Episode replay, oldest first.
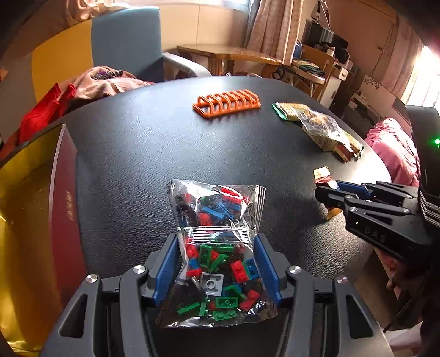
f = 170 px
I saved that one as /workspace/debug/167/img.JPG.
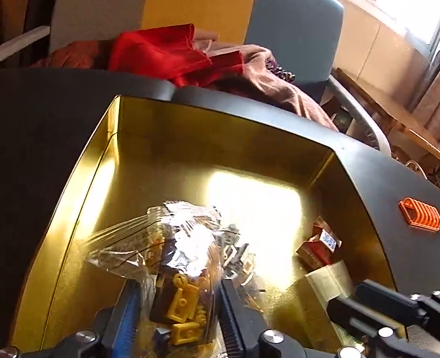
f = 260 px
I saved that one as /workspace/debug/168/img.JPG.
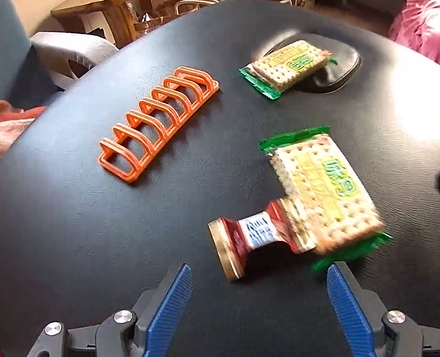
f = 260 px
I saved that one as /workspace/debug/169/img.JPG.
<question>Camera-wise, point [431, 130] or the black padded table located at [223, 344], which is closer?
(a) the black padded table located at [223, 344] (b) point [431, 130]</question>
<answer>a</answer>
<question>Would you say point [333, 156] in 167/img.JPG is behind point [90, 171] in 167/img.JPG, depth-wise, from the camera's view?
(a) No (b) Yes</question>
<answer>b</answer>
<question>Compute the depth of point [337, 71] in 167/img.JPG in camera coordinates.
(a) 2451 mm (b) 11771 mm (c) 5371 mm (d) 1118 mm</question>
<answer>d</answer>
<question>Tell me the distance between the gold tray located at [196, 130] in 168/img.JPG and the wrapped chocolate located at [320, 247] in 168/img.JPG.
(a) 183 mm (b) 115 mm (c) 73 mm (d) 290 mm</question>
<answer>a</answer>
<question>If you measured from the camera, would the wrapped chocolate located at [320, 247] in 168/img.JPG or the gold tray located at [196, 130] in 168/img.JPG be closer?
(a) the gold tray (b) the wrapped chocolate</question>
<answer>b</answer>
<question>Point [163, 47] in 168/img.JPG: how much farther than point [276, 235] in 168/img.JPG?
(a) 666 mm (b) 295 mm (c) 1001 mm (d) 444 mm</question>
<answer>d</answer>
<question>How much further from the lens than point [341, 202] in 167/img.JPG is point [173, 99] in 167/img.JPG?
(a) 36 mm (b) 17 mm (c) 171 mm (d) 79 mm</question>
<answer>c</answer>
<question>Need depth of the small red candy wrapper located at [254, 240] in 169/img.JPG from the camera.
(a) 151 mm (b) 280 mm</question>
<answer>a</answer>
